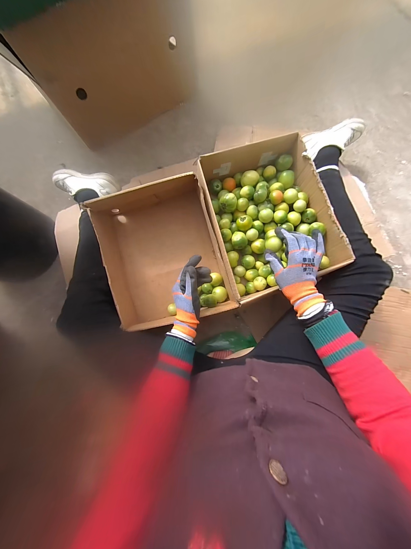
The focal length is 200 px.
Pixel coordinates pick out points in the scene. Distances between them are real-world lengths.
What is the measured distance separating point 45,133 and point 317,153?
982mm

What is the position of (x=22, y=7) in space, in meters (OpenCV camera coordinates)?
(-0.375, -0.547, 0.400)

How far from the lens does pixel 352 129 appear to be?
0.56 meters

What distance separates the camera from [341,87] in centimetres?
68.7

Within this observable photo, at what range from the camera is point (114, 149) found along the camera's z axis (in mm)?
655

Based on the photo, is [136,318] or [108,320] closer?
[108,320]

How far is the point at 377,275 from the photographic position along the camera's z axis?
414 mm

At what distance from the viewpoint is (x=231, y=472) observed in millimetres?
179

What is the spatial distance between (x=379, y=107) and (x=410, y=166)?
0.26 m

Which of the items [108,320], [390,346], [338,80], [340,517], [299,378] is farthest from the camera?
[338,80]

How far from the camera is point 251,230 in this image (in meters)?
0.49

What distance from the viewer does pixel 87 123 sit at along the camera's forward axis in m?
0.65

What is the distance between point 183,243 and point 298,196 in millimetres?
332

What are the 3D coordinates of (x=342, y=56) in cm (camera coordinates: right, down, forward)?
(45.0, -71.7, 64.4)

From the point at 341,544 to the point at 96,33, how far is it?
0.97m

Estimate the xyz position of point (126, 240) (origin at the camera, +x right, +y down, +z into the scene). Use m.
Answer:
(-0.227, -0.099, 0.561)

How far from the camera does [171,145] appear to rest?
70.6 centimetres

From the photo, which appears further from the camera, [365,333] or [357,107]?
[357,107]

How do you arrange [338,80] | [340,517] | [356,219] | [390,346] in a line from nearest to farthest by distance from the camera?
[340,517], [356,219], [390,346], [338,80]

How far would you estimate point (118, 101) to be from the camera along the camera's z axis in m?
0.66

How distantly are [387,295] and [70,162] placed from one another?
3.747ft

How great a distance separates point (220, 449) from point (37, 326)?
2.466 feet
